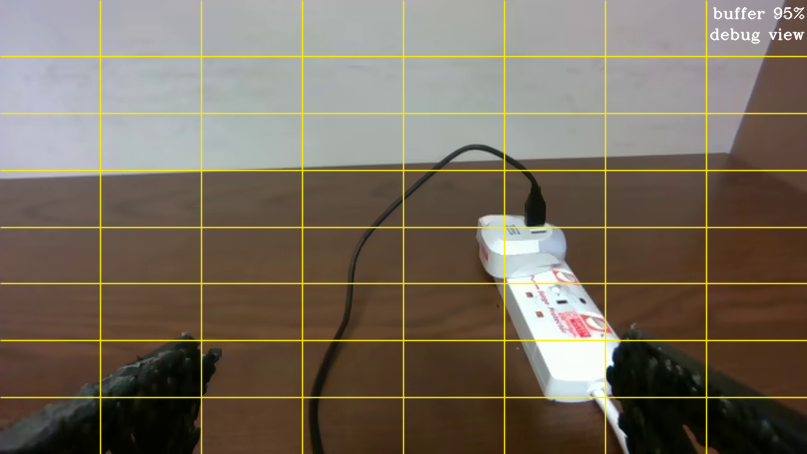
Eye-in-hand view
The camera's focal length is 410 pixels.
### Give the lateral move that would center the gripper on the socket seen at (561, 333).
right by 113mm

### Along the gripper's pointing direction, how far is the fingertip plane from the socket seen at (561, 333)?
159mm

